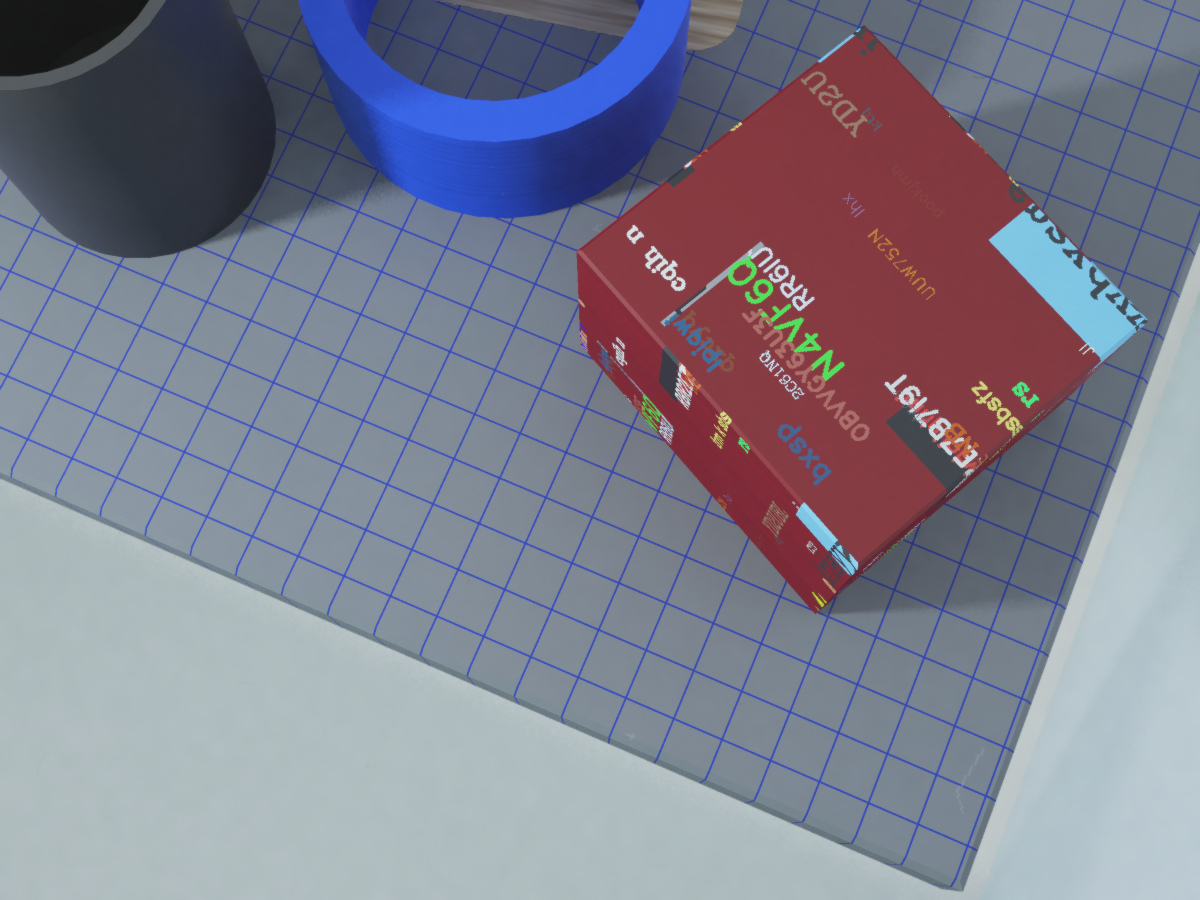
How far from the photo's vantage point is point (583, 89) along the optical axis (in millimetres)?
384

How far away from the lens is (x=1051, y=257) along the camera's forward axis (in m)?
0.352

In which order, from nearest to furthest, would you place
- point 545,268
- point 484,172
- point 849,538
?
point 849,538
point 484,172
point 545,268

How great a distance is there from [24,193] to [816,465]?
0.685 feet

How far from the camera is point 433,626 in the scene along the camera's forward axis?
40.3 cm

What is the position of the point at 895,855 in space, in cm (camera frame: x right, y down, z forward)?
(7.1, 9.7, 39.1)

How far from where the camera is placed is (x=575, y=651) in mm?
402

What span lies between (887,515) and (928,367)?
0.034 metres

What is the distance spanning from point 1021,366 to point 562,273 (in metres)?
0.130

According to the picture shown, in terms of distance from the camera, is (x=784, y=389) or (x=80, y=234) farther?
(x=80, y=234)

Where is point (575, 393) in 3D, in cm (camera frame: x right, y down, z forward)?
(-0.6, -1.4, 41.7)

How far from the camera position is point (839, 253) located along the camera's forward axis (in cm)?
35.2

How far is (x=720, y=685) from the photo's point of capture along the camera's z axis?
400 millimetres

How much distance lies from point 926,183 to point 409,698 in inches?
32.48

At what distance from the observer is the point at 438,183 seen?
412 mm

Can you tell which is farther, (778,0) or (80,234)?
(778,0)

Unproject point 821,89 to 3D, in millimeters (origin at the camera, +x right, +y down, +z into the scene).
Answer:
(49, -80, 361)

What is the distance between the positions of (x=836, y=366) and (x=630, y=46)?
0.098m

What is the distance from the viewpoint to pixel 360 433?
415 millimetres

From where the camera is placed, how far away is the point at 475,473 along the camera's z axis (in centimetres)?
41.2

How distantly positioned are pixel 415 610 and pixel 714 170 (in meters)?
0.132

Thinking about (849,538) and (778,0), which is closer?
(849,538)

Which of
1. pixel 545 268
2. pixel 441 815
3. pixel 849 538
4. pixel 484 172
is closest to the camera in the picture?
pixel 849 538
